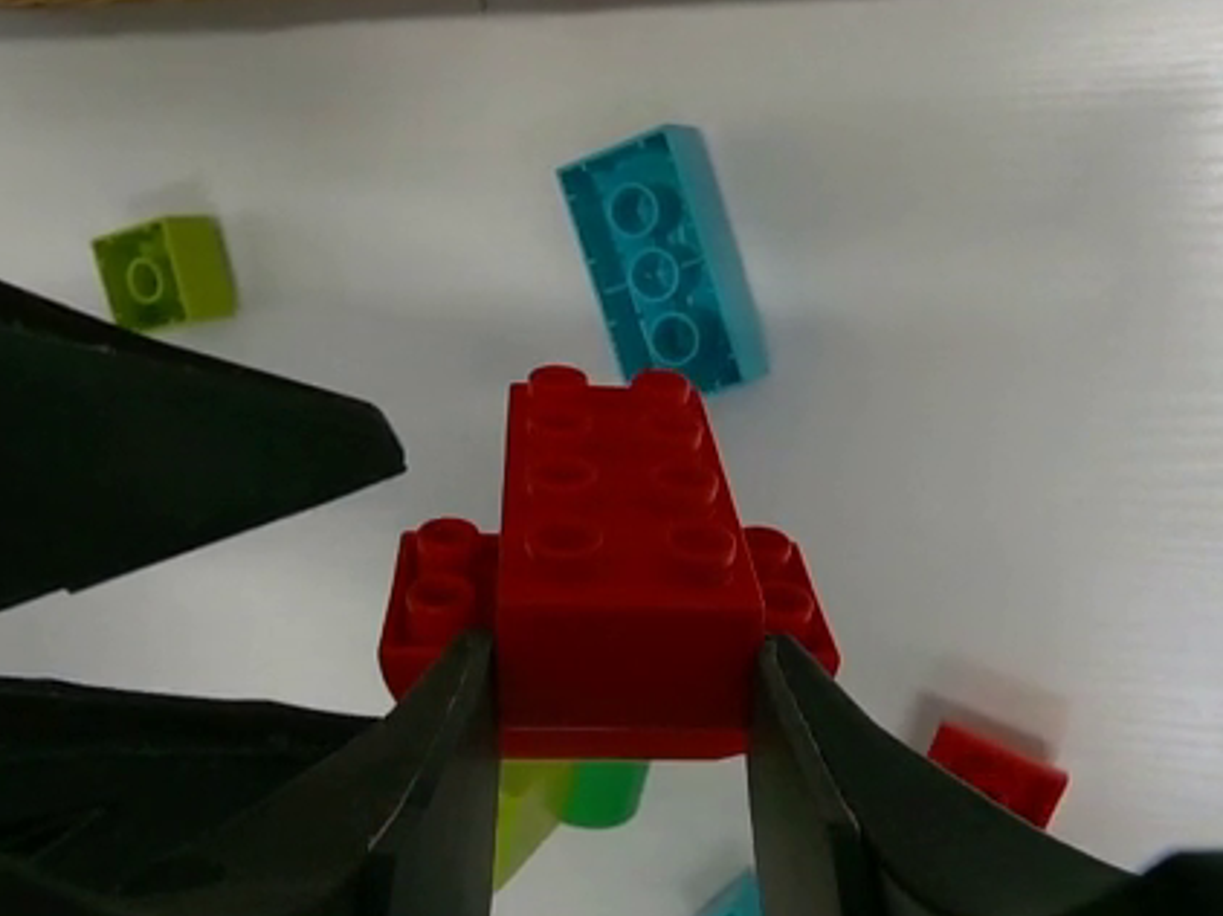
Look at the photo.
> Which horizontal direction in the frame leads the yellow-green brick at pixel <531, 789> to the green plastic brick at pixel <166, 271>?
left
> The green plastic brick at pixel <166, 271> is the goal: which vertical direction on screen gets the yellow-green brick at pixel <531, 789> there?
up
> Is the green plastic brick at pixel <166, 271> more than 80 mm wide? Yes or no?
no
